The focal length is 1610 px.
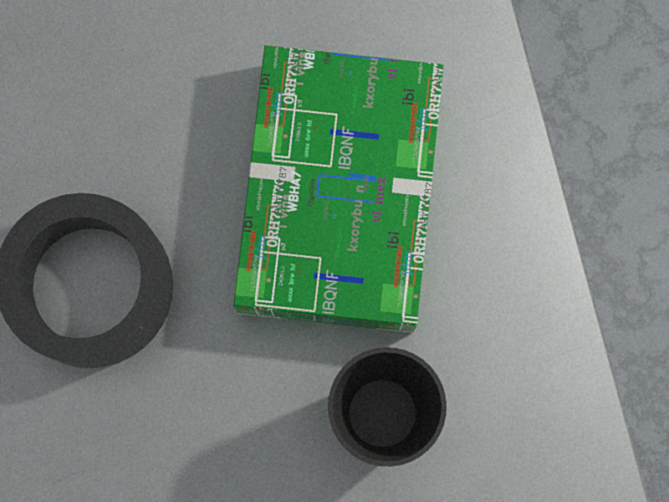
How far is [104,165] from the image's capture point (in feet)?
3.480

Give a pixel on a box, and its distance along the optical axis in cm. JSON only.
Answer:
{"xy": [339, 189], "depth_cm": 100.7}

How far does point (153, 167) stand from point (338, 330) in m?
0.162

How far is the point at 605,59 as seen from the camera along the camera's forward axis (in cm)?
192.3

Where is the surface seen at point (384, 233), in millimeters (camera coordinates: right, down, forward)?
(31, -11, 1003)

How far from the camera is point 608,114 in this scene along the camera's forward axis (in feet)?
6.280

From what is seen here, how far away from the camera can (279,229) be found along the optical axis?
1.004 metres

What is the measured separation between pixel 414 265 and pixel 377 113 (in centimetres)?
9.9

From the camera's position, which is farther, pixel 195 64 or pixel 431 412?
pixel 195 64

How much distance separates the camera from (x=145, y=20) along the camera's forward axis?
42.29 inches

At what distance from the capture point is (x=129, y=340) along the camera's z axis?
39.22 inches

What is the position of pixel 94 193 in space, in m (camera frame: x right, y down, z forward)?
(-0.158, -0.038, 1.058)

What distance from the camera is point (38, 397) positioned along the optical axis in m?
1.039

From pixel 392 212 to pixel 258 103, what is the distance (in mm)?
109

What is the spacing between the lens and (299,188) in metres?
1.008

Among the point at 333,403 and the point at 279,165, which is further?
the point at 279,165

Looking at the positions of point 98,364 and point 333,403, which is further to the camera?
point 98,364
